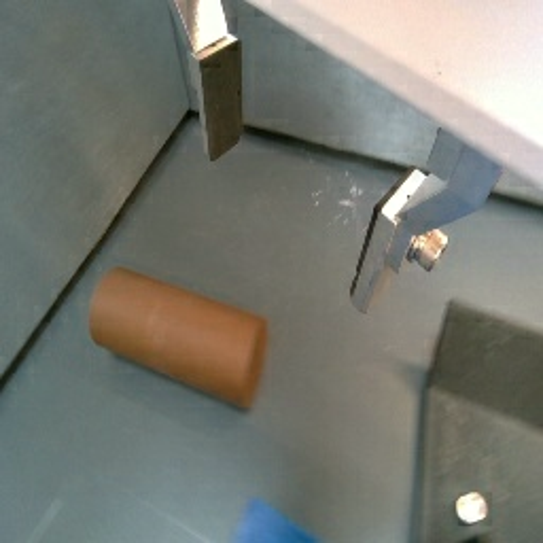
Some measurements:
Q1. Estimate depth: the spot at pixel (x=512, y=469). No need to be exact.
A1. Around 17 cm.

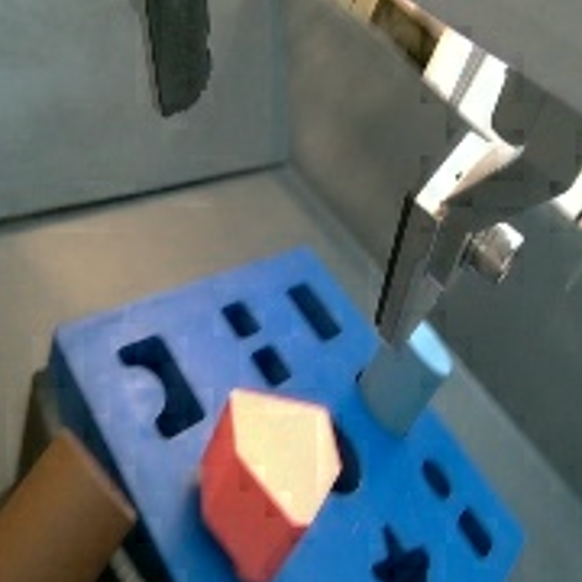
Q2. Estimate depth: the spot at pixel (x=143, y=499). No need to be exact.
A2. Around 23 cm.

